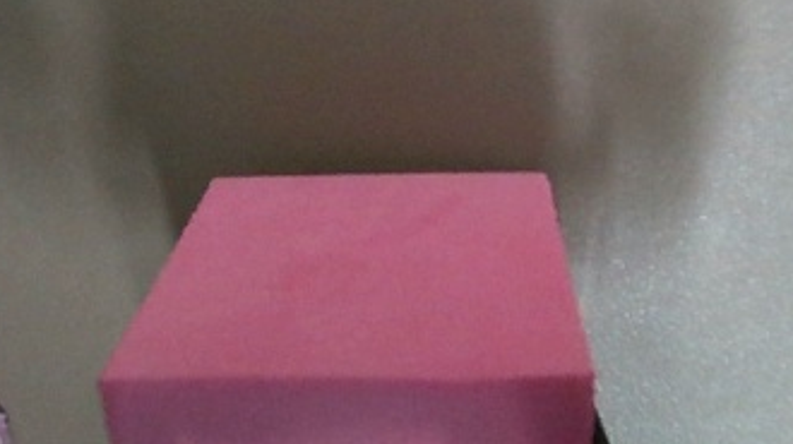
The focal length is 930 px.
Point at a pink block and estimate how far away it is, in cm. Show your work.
Pixel: (347, 382)
Edge pixels: (109, 426), (589, 426)
Size in pixels = 589 - 109 = 480 px
Physical size ~ 5.8 cm
Distance from the camera = focal length * physical size / size in pixels = 930 * 5.8 / 480 = 11.2 cm
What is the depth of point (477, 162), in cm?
16.7
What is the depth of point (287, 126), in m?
0.169
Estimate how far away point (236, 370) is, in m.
0.110
